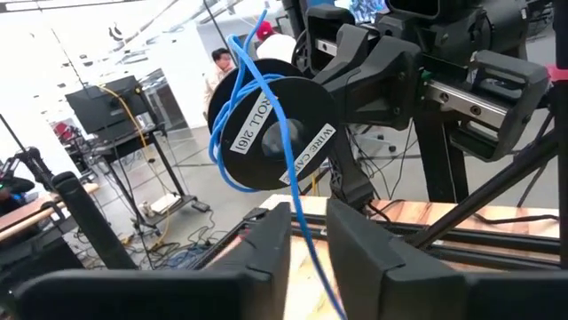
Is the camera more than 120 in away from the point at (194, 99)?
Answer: Yes.
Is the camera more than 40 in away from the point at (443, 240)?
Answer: No.
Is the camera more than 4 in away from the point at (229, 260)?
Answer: No.
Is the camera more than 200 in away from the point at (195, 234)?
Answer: No.
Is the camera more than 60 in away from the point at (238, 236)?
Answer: No.
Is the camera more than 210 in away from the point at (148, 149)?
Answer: No.
